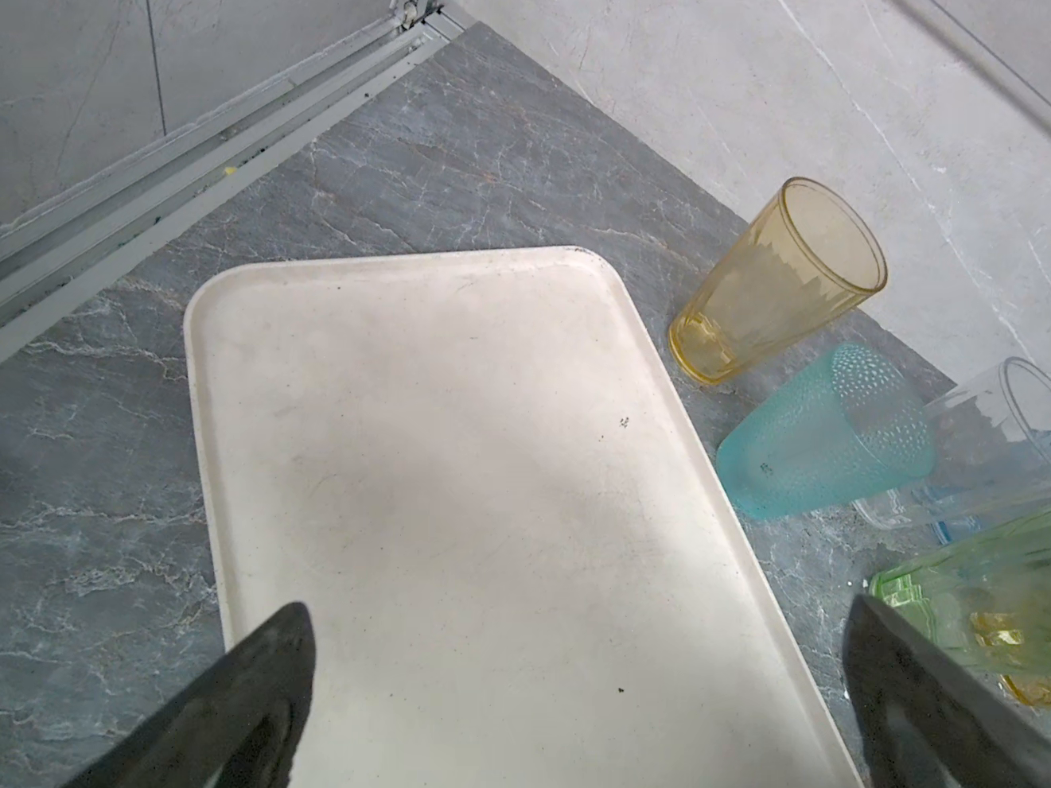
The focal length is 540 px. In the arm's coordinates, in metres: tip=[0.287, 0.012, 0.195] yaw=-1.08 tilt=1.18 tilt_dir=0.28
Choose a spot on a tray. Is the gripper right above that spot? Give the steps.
Tray: at (457, 477)
Spot straight below the gripper: (385, 720)
Offset right in the picture ≈ 0.014 m
Offset up in the picture ≈ 0.103 m
Picture right, in the arm's axes = (cos(yaw), sin(yaw)) = (cos(-1.08), sin(-1.08)) = (0.471, -0.882)
Picture up, in the arm's axes = (-sin(yaw), cos(yaw)) = (0.882, 0.471)
Move = offset right × picture right + offset up × picture up = 0.014 × (0.471, -0.882) + 0.103 × (0.882, 0.471) = (0.097, 0.036) m
New position = tip + move = (0.287, 0.012) + (0.097, 0.036) = (0.384, 0.048) m
Length of the move = √(0.097² + 0.036²) = 0.103 m
Lined up (within 0.02 m)? 0.103 ≥ 0.02, so no
